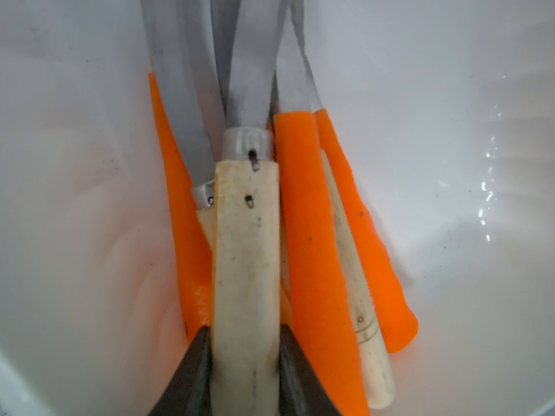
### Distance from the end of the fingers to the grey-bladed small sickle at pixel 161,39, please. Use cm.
About 10.8 centimetres

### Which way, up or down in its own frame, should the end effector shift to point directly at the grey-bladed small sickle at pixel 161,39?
Up

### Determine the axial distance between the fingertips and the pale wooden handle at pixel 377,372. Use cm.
About 0.7 centimetres

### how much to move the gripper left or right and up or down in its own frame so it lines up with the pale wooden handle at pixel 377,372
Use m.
Right: 0.064 metres, then down: 0.033 metres

